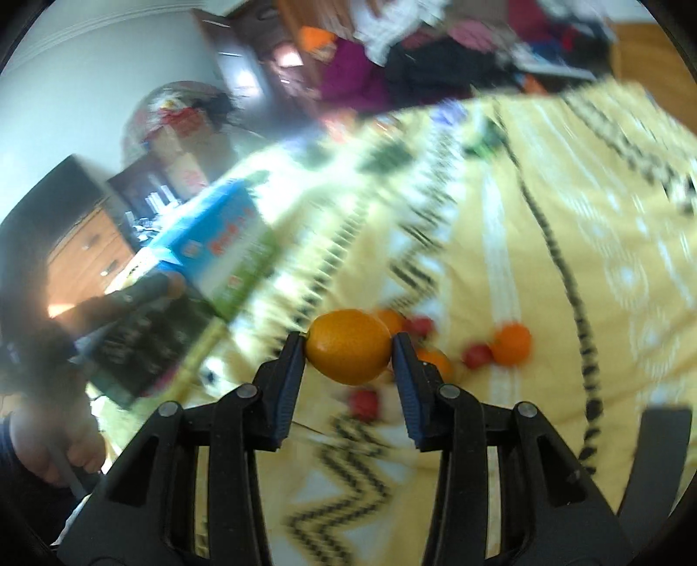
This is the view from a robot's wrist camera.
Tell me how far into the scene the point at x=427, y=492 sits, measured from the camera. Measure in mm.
145 millimeters
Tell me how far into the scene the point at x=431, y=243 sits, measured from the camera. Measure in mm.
341 millimeters
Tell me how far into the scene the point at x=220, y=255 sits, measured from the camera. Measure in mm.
352 millimeters
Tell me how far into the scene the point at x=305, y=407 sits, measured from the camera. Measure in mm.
234 millimeters
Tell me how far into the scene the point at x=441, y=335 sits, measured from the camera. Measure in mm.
249 millimeters
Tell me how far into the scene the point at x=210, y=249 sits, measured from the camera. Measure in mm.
335 millimeters
